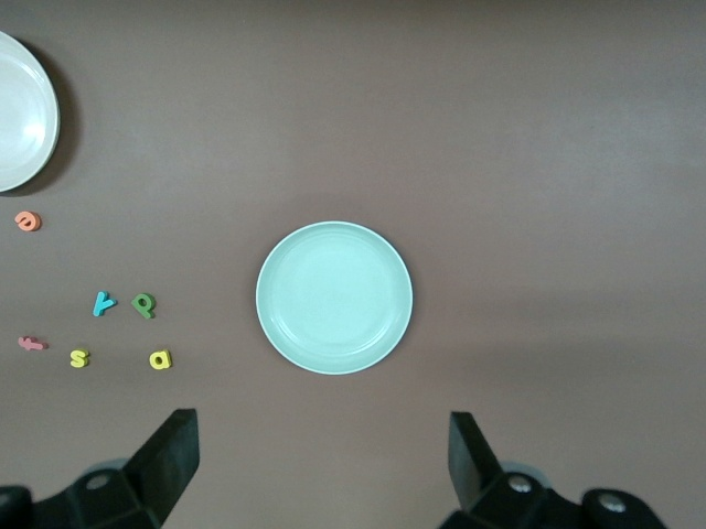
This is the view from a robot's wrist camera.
Input: Let's figure out how wide the blue plate at (x=334, y=285) is. Tell me briefly.
Output: Around 199mm across.
